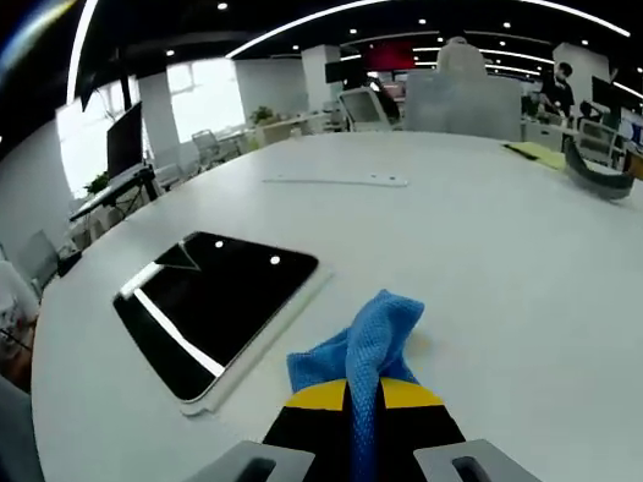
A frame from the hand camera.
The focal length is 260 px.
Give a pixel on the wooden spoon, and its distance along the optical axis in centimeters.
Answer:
I can't tell, because I don't see any wooden spoon.
How far does the camera sit from the blue cleaning cloth in centimeters?
Answer:
10 cm
How far is the long white strip at (335,179) from me, looking through this camera in centimeters?
Answer:
43 cm
